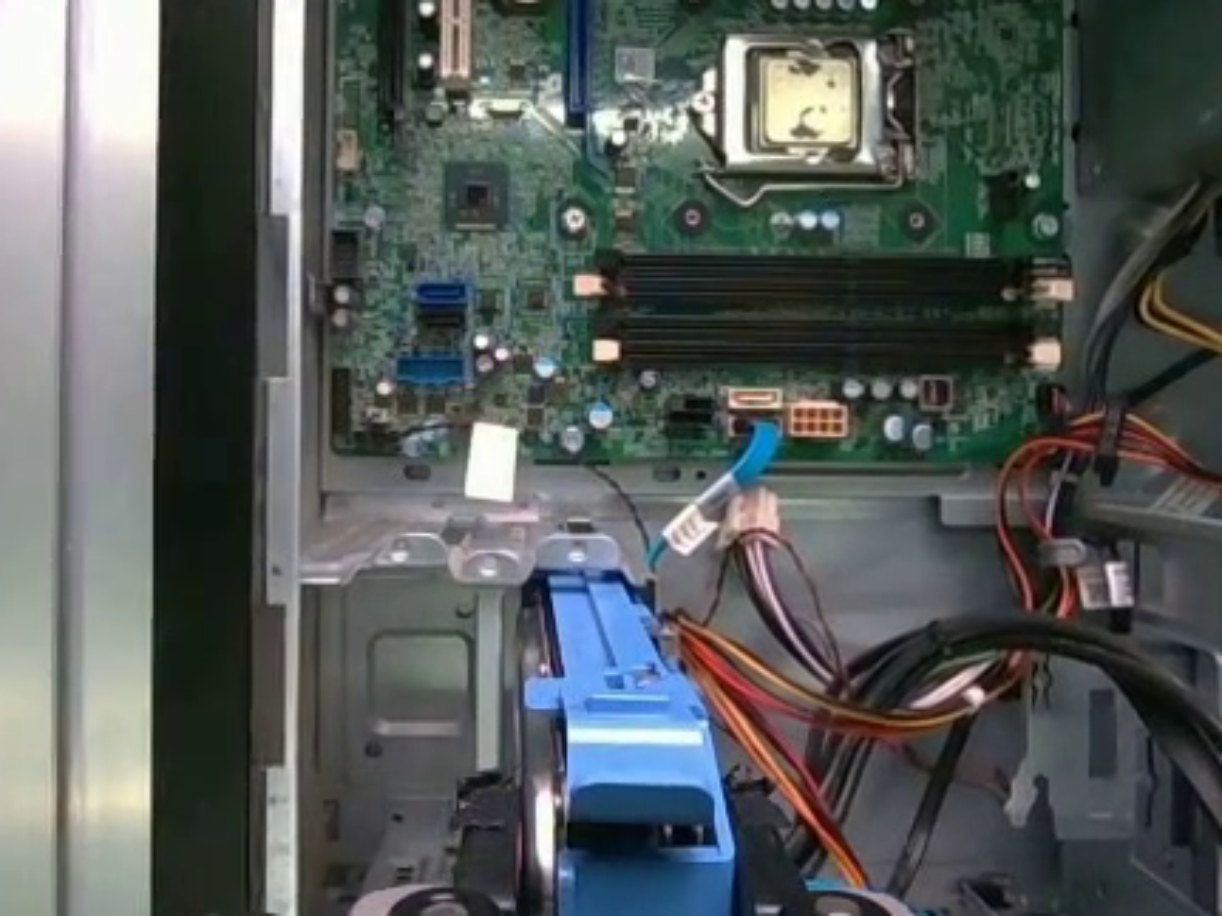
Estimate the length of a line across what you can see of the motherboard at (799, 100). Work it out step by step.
True size ≈ 24.7 cm
Opposite edges: (332, 93), (1061, 105)
Size in pixels = √((1061 − 332)² + (105 − 93)²) = 729 px
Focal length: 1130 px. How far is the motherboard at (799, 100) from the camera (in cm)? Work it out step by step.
Distance = focal length × true size ÷ size in pixels = 1130 × 24.7 ÷ 729 = 38.3 cm
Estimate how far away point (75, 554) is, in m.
0.390
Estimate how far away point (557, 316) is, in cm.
37.6
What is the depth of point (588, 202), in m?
0.377
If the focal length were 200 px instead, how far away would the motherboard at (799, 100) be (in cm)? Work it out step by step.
Distance = focal length × true size ÷ size in pixels = 200 × 24.7 ÷ 729 = 6.8 cm
